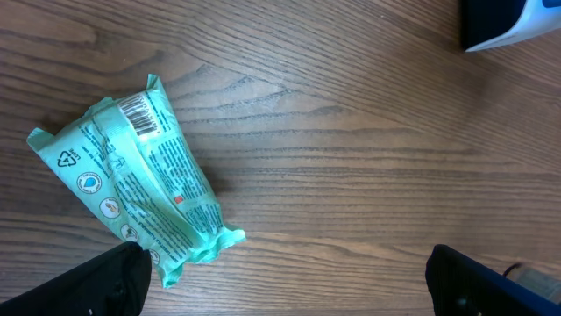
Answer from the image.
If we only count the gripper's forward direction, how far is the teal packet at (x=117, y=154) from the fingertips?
78mm
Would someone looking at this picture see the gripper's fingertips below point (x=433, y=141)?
yes
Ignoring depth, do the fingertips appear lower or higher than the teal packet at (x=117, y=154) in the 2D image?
lower
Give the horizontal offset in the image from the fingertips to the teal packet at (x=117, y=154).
left 94mm
